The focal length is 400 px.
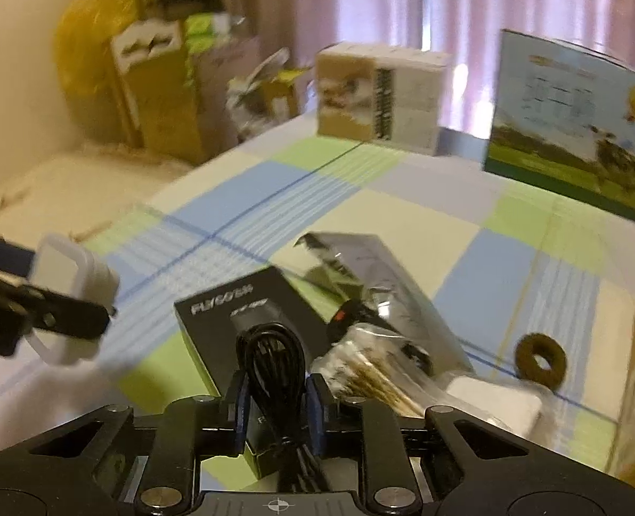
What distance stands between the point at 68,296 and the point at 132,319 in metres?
0.149

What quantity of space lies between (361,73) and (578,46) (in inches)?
12.04

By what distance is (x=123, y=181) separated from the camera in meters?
1.113

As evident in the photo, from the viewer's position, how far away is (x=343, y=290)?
306 mm

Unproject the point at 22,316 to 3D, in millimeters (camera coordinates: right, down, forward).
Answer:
(-105, 19, 113)

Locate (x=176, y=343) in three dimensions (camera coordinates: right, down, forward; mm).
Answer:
(-103, 62, 274)

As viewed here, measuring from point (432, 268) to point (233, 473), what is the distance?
236mm

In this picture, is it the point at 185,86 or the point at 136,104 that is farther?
the point at 136,104

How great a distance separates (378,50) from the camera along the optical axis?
0.526 meters

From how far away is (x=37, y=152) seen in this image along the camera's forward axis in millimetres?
1277

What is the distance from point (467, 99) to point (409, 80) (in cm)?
101.6

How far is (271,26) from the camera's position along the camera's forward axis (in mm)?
1544

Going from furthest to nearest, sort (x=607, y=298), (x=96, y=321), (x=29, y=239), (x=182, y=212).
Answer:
(x=29, y=239)
(x=182, y=212)
(x=607, y=298)
(x=96, y=321)

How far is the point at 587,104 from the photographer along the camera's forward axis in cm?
38.6

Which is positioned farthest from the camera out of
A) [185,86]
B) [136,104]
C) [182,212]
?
[136,104]

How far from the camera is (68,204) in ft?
3.364

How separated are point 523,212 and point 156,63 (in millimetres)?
1117

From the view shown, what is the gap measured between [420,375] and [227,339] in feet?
0.367

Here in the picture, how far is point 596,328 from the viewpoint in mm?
282

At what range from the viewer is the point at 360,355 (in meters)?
0.175

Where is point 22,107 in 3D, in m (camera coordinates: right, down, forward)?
(-1.110, -0.613, 1.147)

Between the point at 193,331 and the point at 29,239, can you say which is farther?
the point at 29,239

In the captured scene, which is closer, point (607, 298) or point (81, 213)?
point (607, 298)
